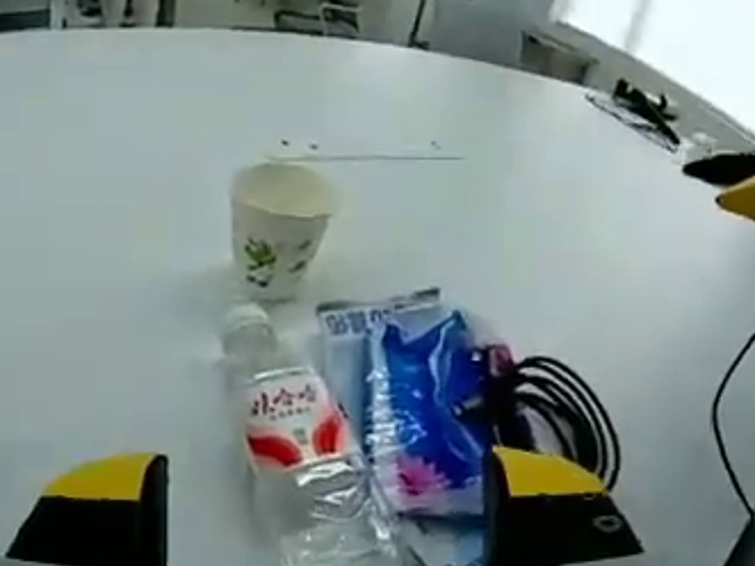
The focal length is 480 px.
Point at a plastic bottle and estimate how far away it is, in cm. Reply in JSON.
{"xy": [293, 446], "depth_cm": 20.2}
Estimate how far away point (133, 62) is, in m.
0.701
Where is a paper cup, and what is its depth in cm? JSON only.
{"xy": [279, 229], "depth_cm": 30.4}
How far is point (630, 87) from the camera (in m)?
1.563
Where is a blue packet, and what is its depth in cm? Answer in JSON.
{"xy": [413, 402], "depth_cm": 27.4}
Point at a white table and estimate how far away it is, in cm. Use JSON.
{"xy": [58, 181], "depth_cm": 40.6}
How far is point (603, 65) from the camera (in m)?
2.261
